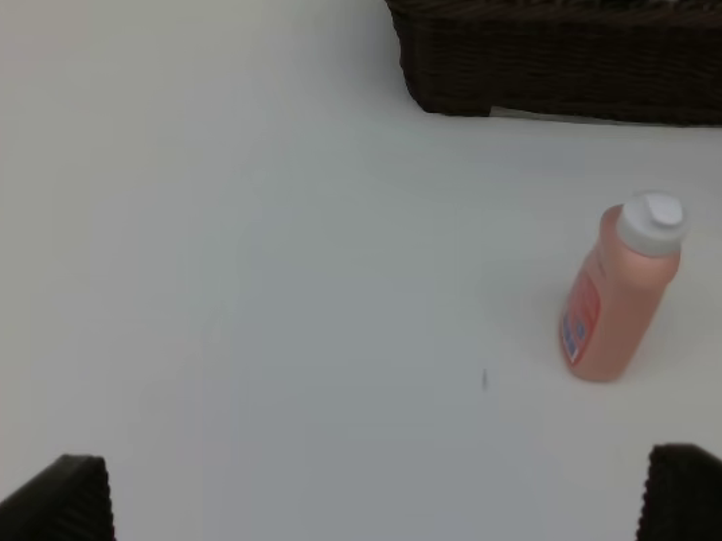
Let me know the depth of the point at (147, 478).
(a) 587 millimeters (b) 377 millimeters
b
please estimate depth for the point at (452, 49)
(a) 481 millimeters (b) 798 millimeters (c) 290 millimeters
a
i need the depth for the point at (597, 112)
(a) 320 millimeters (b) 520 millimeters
b
